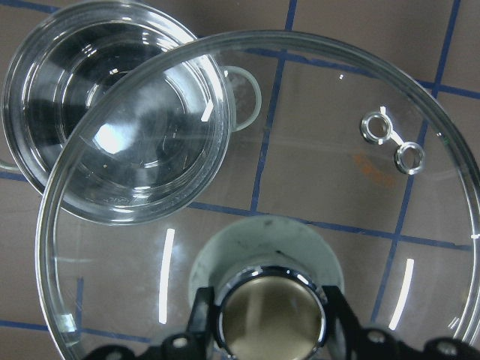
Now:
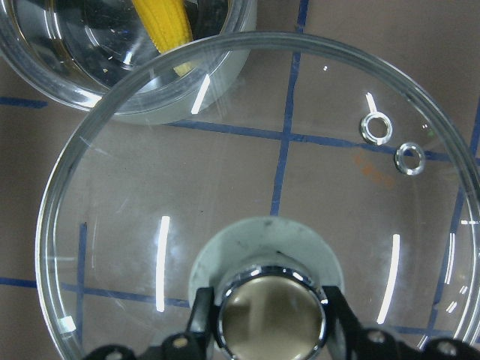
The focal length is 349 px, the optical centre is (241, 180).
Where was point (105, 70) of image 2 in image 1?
[104, 166]
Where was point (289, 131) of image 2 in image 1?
[255, 210]
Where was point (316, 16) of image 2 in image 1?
[281, 121]
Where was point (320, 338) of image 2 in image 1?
moved
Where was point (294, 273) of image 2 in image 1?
moved
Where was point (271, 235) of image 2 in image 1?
moved
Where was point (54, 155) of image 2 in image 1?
hidden
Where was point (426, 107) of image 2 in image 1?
moved
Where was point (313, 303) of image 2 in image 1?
moved
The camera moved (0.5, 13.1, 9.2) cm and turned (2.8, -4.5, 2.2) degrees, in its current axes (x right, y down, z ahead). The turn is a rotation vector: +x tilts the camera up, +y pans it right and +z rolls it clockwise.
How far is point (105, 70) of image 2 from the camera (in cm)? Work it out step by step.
Same point in image 1: (104, 166)
Lens distortion: small
With the camera's turn undone = (104, 166) rotated by (-2.8, 4.5, -2.2) degrees = (135, 188)
Shift in y = 188 - 70 = 118 px
Pixels from centre = 188 - 180 = 8 px
Depth = (focal length * move down - pixels from centre * move ahead) / shift = (349 * 13.1 - 8 * 9.2) / 118 = (4571.9 - 73.6) / 118 = 4498.3 / 118 = 38.1 cm
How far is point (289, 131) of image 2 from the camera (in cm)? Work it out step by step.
Same point in image 1: (255, 210)
Lens distortion: small
With the camera's turn undone = (255, 210) rotated by (-2.8, 4.5, -2.2) degrees = (284, 226)
Shift in y = 226 - 131 = 95 px
Pixels from centre = 226 - 180 = 46 px
Depth = (focal length * move down - pixels from centre * move ahead) / shift = (349 * 13.1 - 46 * 9.2) / 95 = (4571.9 - 423.2) / 95 = 4148.7 / 95 = 43.7 cm
